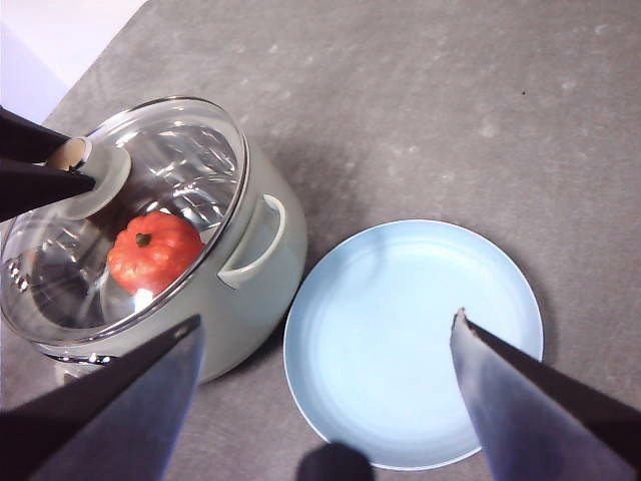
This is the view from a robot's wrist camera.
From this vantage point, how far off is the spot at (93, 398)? ~6.8 centimeters
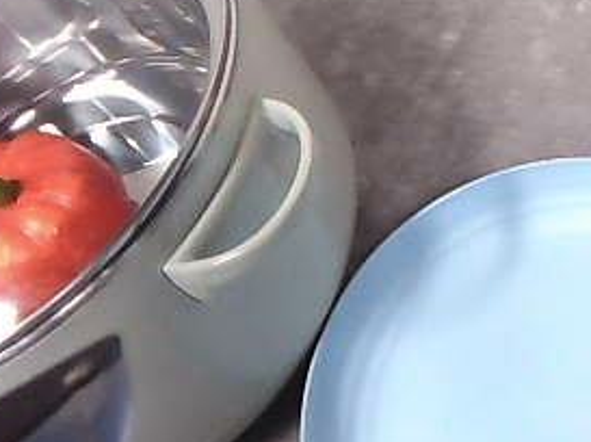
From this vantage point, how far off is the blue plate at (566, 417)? ~36.3 centimeters
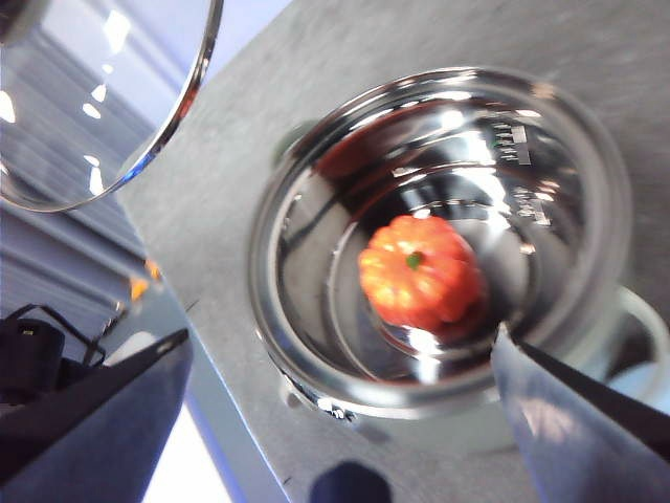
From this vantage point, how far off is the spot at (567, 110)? ~27.5 centimeters
